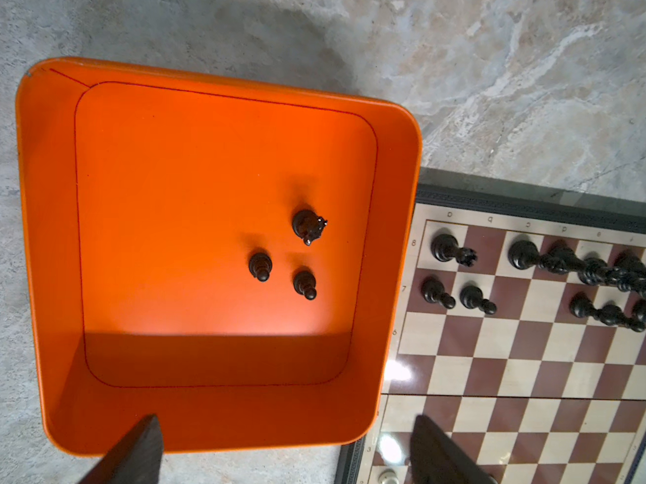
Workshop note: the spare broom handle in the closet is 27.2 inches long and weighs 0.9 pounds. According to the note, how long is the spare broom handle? 27.2 inches
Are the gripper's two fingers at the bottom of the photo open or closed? open
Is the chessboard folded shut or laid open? laid open
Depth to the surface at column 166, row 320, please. about 211 mm
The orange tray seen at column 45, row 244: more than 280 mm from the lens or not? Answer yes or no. no
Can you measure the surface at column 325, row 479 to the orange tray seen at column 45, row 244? about 266 mm
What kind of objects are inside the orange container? black chess pieces
